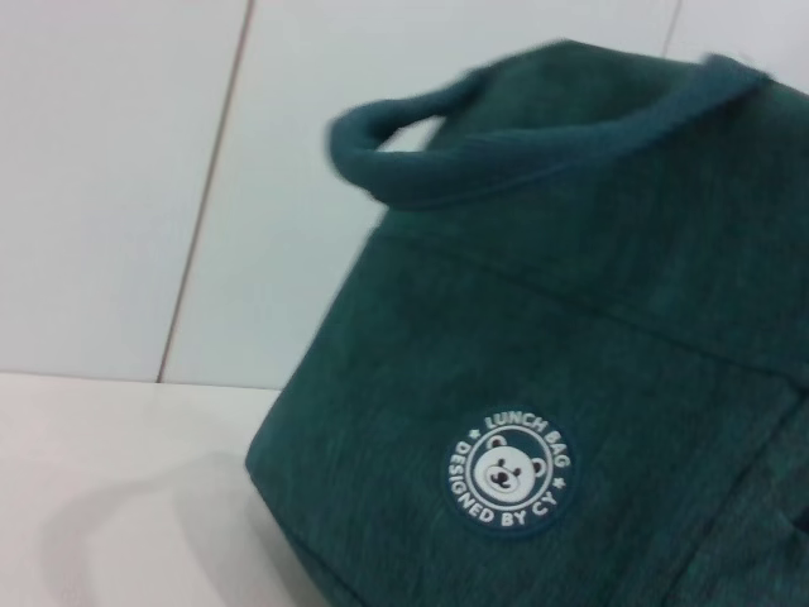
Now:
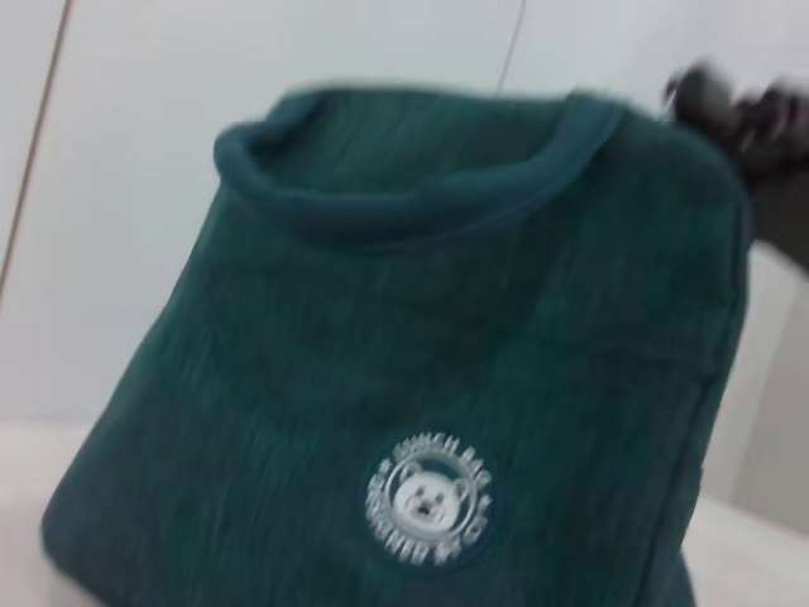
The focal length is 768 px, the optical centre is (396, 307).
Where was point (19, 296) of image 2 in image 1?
[208, 258]
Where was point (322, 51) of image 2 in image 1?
[493, 23]
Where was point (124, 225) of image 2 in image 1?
[301, 195]
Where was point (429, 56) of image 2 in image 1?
[598, 26]
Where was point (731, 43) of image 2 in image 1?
out of view
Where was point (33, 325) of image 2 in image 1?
[219, 286]
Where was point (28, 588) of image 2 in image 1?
[226, 524]
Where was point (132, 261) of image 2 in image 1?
[306, 229]
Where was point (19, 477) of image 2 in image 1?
[206, 424]
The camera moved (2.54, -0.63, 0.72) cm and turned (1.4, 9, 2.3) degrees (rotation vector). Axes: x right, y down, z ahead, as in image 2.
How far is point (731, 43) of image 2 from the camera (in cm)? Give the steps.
In image 1: out of view, so can't triangulate
Estimated depth: about 101.2 cm
